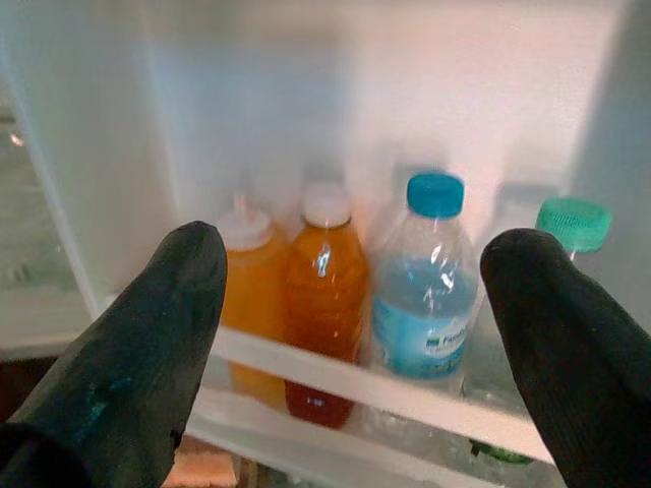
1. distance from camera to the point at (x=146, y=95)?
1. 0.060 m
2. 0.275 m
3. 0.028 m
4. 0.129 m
2.
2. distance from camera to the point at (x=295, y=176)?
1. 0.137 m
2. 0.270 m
2.
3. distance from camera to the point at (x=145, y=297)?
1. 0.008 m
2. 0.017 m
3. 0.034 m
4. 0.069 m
4.
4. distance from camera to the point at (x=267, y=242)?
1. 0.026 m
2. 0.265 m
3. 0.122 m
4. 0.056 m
2.
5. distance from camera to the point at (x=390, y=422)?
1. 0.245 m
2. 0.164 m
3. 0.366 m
1.
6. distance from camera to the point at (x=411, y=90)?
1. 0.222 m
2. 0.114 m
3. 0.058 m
1.
